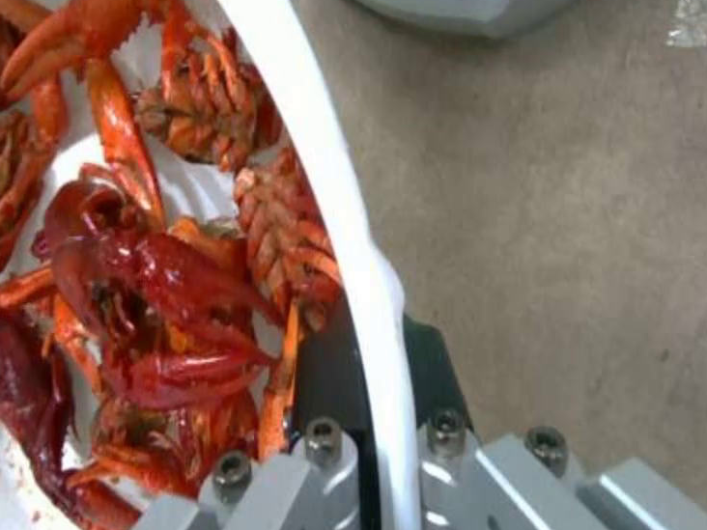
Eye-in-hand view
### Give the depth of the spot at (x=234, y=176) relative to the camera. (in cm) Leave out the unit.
15.4

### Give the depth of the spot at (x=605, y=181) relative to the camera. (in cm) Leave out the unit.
65.5

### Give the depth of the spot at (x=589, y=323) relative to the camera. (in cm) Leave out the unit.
67.1

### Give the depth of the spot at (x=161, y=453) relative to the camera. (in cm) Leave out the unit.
16.2

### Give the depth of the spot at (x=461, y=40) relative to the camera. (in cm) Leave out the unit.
71.3

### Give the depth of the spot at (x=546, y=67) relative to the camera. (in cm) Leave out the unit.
67.2

